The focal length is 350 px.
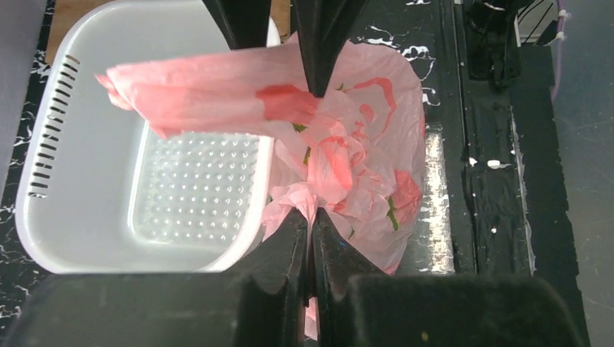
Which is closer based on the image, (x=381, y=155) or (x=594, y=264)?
(x=381, y=155)

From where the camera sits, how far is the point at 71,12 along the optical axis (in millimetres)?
644

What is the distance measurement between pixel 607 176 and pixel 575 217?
0.071 metres

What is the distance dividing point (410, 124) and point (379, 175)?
90mm

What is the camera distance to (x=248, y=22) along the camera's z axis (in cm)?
21.5

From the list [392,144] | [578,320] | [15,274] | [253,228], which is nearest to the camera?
[253,228]

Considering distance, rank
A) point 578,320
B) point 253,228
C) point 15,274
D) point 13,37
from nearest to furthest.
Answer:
point 253,228 < point 578,320 < point 15,274 < point 13,37

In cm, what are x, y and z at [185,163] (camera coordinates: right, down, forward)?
(-18.7, -1.5, 54.4)

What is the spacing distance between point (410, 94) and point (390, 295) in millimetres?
391

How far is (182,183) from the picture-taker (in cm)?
53.7

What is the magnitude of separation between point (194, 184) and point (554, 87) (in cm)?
54.2

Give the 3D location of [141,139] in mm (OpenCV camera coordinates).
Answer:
(-261, -54, 561)

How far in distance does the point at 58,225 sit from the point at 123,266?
0.097 metres

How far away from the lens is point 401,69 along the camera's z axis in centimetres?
38.0

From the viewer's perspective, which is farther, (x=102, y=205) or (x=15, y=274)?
(x=15, y=274)

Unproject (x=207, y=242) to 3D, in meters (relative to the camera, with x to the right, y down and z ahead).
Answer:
(-0.141, 0.099, 0.505)

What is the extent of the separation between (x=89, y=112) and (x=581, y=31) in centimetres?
70.9

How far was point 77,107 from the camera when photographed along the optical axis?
45.8 centimetres

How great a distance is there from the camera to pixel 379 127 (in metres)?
0.371

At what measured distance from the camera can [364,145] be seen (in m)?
0.336

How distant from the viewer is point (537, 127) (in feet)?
1.566

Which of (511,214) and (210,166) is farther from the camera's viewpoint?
(210,166)

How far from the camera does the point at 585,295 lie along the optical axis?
420 mm
